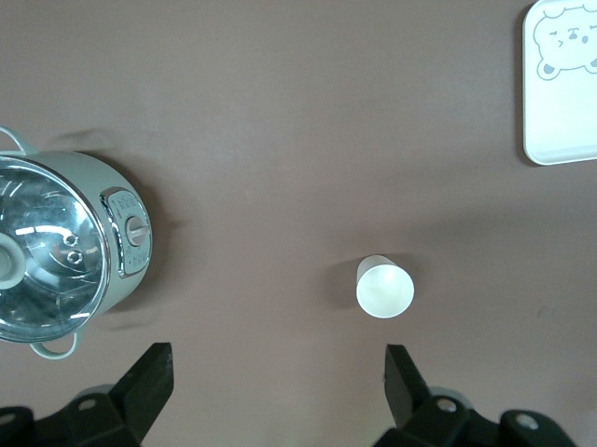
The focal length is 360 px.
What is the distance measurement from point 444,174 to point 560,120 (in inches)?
6.85

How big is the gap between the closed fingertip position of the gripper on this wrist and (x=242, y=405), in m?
0.533

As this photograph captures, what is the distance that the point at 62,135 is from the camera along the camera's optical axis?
54.5 cm

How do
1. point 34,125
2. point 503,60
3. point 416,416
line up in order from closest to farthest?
point 416,416
point 503,60
point 34,125

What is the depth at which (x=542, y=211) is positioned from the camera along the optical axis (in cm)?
53.7

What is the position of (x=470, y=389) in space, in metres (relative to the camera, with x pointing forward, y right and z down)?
(0.601, 0.284, 0.272)

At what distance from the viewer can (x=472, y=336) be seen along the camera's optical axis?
582 mm

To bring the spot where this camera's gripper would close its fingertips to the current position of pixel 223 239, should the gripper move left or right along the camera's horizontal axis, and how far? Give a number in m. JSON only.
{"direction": "left", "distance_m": 0.112}

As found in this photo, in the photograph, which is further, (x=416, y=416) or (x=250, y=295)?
(x=250, y=295)

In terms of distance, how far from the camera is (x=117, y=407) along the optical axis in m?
0.114

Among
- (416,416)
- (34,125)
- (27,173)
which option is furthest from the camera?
(34,125)

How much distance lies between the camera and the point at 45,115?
1.770 feet

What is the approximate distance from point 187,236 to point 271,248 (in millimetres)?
134

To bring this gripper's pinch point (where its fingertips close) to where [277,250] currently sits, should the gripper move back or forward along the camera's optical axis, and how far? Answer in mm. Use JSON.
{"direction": "forward", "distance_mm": 403}

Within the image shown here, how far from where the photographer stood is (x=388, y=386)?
0.144 meters

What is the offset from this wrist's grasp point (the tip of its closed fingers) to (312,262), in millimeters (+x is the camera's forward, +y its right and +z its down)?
(404, 28, -8)

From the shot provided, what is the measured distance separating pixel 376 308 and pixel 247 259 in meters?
0.212

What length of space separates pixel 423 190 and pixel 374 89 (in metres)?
0.163

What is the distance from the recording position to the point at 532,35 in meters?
0.488

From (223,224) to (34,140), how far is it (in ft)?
1.037

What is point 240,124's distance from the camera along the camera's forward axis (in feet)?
1.740

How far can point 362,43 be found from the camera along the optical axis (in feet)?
1.645

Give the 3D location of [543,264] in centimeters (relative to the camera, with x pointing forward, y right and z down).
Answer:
(55.3, 37.3, 5.8)

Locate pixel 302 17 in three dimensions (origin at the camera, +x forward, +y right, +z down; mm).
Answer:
(498, 2, -292)

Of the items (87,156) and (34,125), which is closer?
(87,156)

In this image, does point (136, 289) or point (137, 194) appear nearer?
point (137, 194)

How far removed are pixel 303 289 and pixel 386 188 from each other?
203 millimetres
